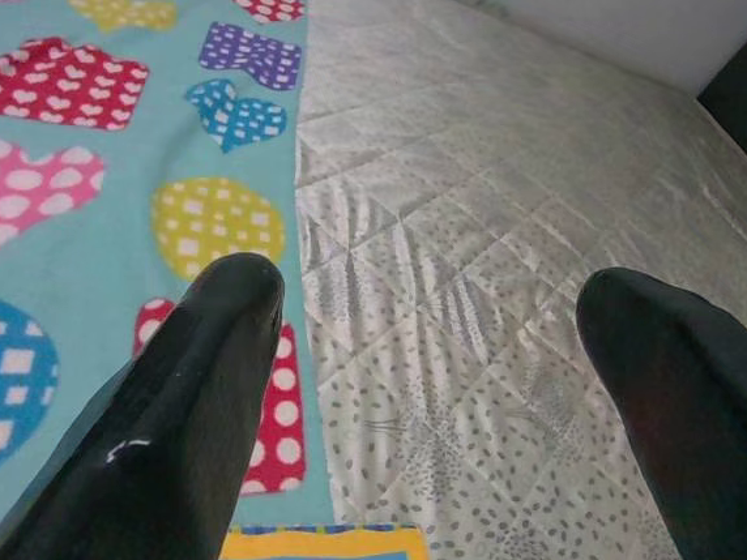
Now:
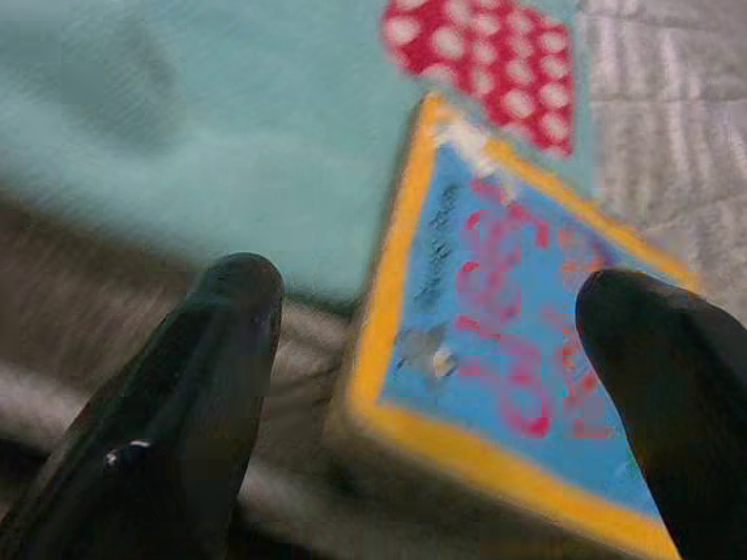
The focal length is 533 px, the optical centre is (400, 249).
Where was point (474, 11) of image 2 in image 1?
hidden
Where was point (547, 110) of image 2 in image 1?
[280, 436]
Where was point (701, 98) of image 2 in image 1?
[436, 284]
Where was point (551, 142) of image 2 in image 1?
[284, 475]
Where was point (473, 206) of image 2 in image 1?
out of view
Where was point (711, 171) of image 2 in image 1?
[446, 373]
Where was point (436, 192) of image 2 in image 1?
out of view
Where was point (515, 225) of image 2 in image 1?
out of view
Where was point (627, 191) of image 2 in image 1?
[364, 466]
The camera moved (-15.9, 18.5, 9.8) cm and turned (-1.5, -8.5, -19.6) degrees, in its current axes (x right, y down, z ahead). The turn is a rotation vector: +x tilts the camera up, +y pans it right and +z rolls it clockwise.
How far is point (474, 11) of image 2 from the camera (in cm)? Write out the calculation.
In image 1: hidden, so can't triangulate
Estimated depth ≈ 32.9 cm
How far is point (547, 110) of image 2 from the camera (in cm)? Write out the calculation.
In image 1: (280, 436)
Lens distortion: small
Without the rotation = (280, 436) rotated by (1.5, 8.5, 19.6) degrees = (309, 380)
Parallax in y = 380 − 110 = 270 px
Pixels from centre = 380 − 249 = 131 px
Depth = (focal length × move down − pixels from centre × move ahead) / parallax = (533 × 18.5 − 131 × 9.8) / 270 = (9860.5 − 1283.8) / 270 = 8576.7 / 270 = 31.8 cm
